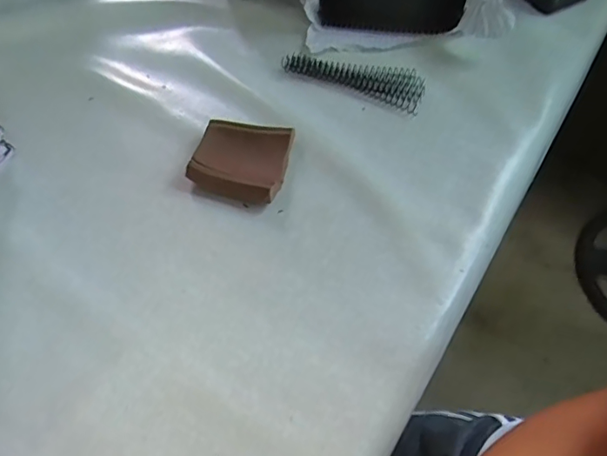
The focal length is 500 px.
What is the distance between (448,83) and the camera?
21.70 inches

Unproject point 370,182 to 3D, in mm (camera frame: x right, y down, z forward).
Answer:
(65, -44, 489)

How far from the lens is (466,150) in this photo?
0.500 metres

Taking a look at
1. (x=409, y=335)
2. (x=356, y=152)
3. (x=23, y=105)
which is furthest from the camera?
(x=23, y=105)

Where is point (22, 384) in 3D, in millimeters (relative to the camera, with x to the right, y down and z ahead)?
(-221, 123, 396)

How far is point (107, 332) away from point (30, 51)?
0.406 m

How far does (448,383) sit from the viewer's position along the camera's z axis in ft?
4.281

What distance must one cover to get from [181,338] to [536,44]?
510mm

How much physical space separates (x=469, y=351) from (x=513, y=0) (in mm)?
929

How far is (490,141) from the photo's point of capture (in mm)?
502

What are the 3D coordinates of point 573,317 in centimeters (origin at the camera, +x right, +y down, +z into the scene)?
(69.8, 23.1, 130.2)

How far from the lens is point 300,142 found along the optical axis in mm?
522

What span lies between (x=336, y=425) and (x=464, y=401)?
104.7 cm

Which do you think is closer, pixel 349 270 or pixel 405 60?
pixel 349 270

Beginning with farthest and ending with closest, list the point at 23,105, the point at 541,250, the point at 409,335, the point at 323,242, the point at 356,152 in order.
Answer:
the point at 541,250 > the point at 23,105 > the point at 356,152 > the point at 323,242 > the point at 409,335

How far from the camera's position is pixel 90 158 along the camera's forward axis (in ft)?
1.691

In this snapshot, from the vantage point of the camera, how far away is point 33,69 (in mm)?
594

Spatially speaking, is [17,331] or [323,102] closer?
[17,331]

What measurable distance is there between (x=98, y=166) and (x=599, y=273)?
1.313m

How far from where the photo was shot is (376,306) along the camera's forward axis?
1.364 ft

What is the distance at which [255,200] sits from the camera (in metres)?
0.472

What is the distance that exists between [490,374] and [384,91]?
3.296 ft
